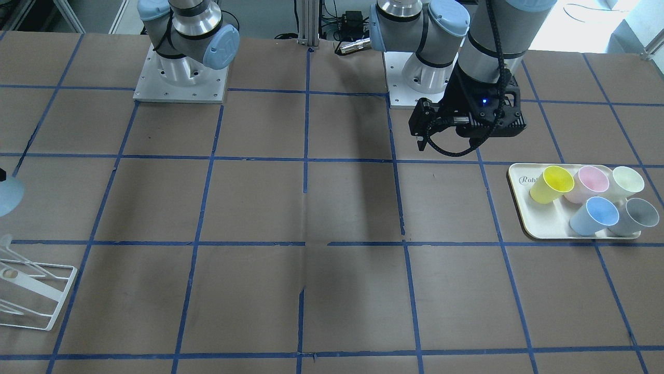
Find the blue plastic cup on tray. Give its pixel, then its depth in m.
(596, 213), 0.873 m
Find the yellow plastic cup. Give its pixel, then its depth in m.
(554, 181), 0.921 m
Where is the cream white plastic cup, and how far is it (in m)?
(624, 182), 0.921 m
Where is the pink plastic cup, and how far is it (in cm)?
(589, 181), 92.1 cm
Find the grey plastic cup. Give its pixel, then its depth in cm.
(635, 216), 87.5 cm
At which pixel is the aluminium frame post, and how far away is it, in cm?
(308, 10), 109.3 cm
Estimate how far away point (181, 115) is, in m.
1.026
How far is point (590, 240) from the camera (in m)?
0.888
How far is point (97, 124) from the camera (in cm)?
99.4
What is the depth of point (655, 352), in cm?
76.7
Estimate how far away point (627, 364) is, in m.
0.750
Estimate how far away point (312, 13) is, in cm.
109.9
